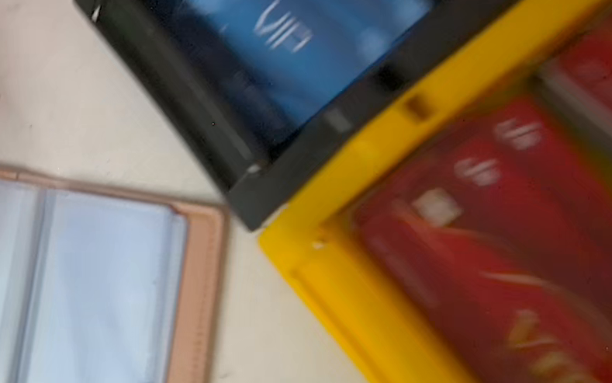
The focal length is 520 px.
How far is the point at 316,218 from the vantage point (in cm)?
17.6

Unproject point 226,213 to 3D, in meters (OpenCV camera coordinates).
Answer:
(-0.034, 0.009, 0.229)

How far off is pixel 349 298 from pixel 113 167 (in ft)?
0.371

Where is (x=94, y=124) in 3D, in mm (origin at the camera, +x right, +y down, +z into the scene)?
(-98, -28, 232)

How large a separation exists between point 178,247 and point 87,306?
4.8 centimetres

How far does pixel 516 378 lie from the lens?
21.4 cm

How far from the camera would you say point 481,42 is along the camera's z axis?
0.154 meters

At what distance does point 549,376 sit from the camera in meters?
0.213

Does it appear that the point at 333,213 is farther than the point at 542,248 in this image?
No

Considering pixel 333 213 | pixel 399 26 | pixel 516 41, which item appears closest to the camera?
pixel 516 41

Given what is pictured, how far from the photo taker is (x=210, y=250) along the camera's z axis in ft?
0.747

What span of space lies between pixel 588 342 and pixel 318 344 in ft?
0.265

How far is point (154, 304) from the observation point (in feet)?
0.740

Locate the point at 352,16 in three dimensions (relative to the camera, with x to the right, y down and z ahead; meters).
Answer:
(0.016, -0.063, 0.214)

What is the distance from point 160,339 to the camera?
0.225m

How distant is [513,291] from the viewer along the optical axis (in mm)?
215

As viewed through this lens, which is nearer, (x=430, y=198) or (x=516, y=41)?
(x=516, y=41)

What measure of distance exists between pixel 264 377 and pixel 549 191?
0.385 ft

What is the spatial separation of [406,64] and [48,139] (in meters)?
0.165

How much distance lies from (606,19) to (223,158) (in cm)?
13.1

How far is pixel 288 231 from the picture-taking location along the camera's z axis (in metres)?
0.186

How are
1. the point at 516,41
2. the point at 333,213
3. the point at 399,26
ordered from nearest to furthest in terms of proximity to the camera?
the point at 516,41 < the point at 333,213 < the point at 399,26

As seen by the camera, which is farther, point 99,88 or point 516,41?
point 99,88
